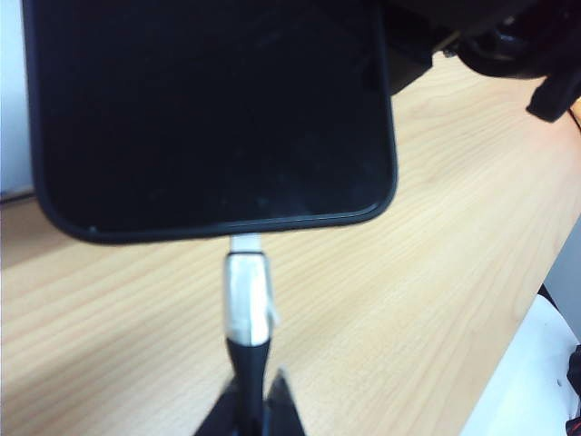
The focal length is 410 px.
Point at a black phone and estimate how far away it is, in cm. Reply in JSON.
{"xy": [213, 109], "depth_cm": 8.9}
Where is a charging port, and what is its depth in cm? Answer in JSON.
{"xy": [245, 229], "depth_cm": 8.9}
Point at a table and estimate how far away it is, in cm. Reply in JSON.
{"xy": [408, 273], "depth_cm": 27.0}
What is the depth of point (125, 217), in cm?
8.1
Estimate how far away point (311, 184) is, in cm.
9.6
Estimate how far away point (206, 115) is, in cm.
8.9
